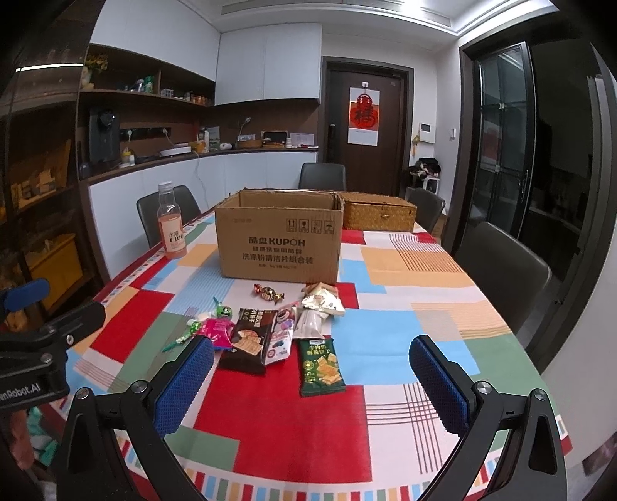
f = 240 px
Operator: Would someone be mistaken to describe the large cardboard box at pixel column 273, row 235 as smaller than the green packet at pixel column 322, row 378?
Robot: yes
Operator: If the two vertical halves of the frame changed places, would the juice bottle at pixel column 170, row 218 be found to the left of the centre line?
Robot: no
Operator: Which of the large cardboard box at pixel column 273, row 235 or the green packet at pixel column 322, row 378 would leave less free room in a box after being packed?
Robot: the large cardboard box
